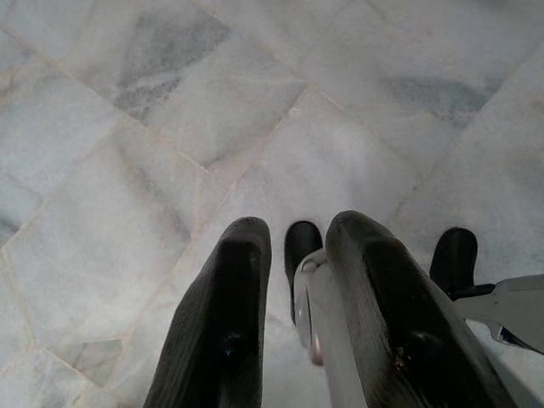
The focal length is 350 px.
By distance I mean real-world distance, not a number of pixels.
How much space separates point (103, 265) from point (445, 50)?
76.8 centimetres

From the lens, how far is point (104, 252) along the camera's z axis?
26.01 inches

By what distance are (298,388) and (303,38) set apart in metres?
0.66

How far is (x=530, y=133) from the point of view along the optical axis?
2.114 ft

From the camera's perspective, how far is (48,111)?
66.9 centimetres

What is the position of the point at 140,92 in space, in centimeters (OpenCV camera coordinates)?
(-25.8, -21.1, 66.3)

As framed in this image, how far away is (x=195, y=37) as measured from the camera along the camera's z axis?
0.66 m

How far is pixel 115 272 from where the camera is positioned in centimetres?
65.9

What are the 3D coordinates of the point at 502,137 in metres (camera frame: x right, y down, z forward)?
(0.430, -0.121, 0.646)

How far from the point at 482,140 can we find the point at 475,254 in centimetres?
21.4

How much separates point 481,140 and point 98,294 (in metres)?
0.79

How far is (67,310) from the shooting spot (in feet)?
2.16

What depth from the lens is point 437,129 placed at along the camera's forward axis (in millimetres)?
648

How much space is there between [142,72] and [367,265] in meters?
0.70

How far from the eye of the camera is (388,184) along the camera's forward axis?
25.53 inches

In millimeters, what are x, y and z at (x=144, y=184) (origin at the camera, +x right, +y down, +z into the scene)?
(-248, -34, 660)

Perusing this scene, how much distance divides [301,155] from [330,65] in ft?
0.59

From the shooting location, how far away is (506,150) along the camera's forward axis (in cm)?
64.6
